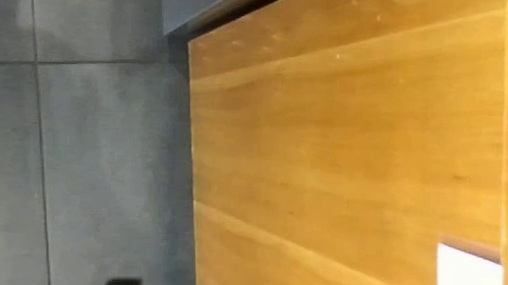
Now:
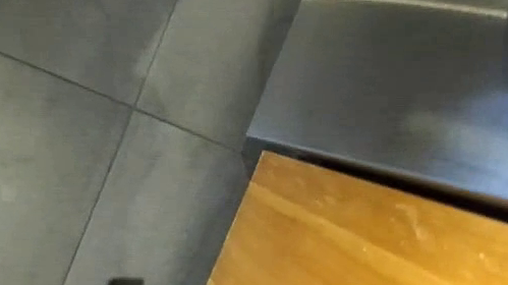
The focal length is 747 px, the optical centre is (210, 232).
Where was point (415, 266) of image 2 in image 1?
[407, 28]
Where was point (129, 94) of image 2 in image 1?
[25, 49]
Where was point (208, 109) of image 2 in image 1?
[113, 30]
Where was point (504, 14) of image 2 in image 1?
out of view
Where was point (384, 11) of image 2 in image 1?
out of view
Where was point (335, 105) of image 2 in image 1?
out of view
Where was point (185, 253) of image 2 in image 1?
[159, 191]
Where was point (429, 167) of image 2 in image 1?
out of view
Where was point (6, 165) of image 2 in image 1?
out of view
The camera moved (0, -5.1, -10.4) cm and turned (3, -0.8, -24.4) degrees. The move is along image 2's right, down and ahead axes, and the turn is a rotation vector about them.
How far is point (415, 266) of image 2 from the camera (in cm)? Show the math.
In image 1: (407, 28)
Lens distortion: small
Without the rotation = (407, 28) rotated by (-3, 0.8, 24.4) degrees = (474, 168)
Disparity in y = 168 - 266 = -98 px
Pixels from centre = 168 - 232 = -64 px
Depth = (focal length * move down - pixels from centre * move ahead) / disparity = (747 * (-5.1) - (-64) * (-10.4)) / (-98) = (-3809.7 - 665.6) / (-98) = -4475.3 / (-98) = 45.7 cm
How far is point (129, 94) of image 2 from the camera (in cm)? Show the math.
In image 1: (25, 49)
Lens distortion: small
Without the rotation = (25, 49) rotated by (-3, 0.8, 24.4) degrees = (121, 33)
Disparity in y = 33 - 94 = -61 px
Pixels from centre = 33 - 232 = -199 px
Depth = (focal length * move down - pixels from centre * move ahead) / disparity = (747 * (-5.1) - (-199) * (-10.4)) / (-61) = (-3809.7 - 2069.6) / (-61) = -5879.3 / (-61) = 96.4 cm
